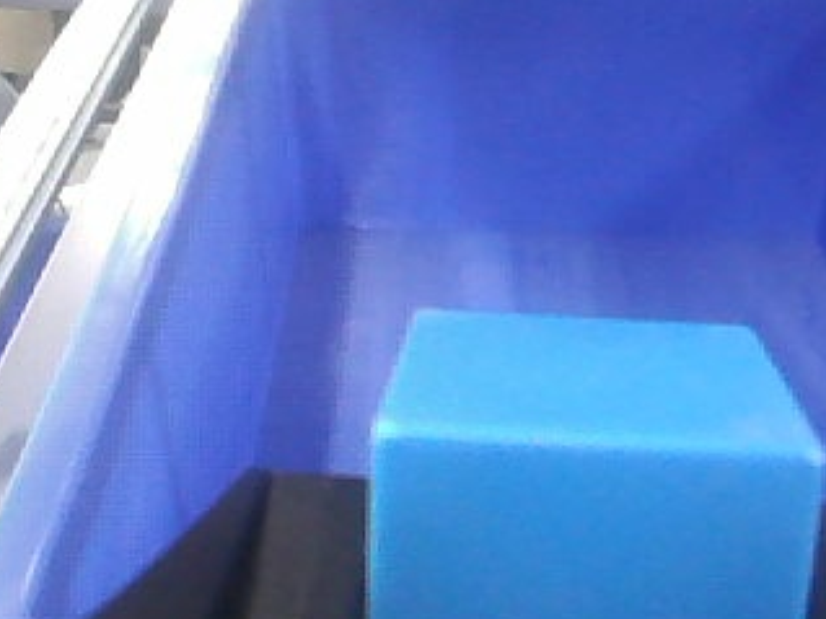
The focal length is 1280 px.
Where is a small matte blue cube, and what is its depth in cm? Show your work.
Position in the image: (596, 493)
Endpoints: (372, 565), (809, 579)
Size in pixels = sqrt((809 - 372)**2 + (579 - 565)**2) = 437 px
Physical size ~ 3.3 cm
Depth = focal length * physical size / size in pixels = 1280 * 3.3 / 437 = 9.7 cm
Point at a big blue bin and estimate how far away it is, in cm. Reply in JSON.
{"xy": [770, 146], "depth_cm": 73.3}
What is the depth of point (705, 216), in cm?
75.5
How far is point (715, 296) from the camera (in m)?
0.717
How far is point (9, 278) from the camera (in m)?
0.731
